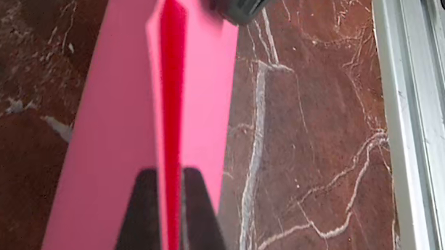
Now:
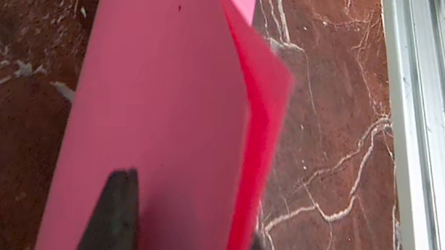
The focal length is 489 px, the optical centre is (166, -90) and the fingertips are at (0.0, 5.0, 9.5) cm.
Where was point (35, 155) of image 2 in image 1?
[28, 187]
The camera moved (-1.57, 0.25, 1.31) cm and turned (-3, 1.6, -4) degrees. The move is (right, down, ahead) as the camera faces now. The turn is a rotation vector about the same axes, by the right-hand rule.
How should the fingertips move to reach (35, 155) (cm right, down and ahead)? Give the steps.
Match in image 1: (28, 187)
Lens distortion: small
Without the rotation = (28, 187) rotated by (3, -1.6, 4) degrees = (-1, 146)
Disparity in x = -1 - 35 = -36 px
Pixels from centre = -1 - 166 = -167 px
Depth = (focal length * move right - pixels from centre * move ahead) / disparity = (489 * (-1.57) - (-167) * 1.31) / (-36) = (-767.73 - (-218.77)) / (-36) = -548.96 / (-36) = 15.2 cm
Right of the camera ~ -4.1 cm
Down from the camera ~ 7.1 cm
Offset = (right, down, depth) - fingertips = (-4.1, 7.1, 15.2) - (0.0, 5.0, 9.5) = (-4.1, 2.1, 5.7) cm
Between the fingers? no
